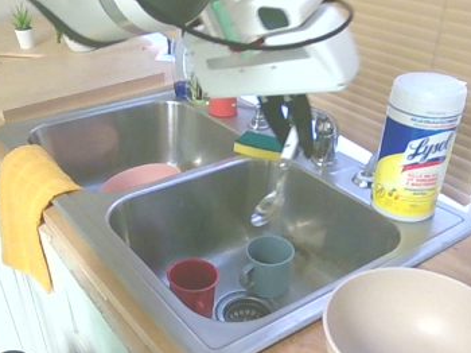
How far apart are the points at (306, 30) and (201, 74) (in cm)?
17.7
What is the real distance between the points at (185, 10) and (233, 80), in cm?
18.3
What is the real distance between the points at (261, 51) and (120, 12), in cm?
16.6
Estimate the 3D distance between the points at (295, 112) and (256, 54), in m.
0.078
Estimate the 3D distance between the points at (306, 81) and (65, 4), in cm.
23.8
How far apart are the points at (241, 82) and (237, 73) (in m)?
0.012
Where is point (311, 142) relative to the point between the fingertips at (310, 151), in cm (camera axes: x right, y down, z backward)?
-0.2, -0.7, 2.0
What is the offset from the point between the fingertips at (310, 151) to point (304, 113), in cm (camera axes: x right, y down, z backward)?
-1.4, -3.3, 4.9
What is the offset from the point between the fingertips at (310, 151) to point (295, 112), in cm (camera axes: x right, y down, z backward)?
-2.6, -3.4, 5.4
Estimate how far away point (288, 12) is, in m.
0.468
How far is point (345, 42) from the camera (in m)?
0.493
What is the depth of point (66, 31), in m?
0.494
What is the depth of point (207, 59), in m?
0.601
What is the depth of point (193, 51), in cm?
60.4
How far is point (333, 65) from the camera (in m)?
0.497
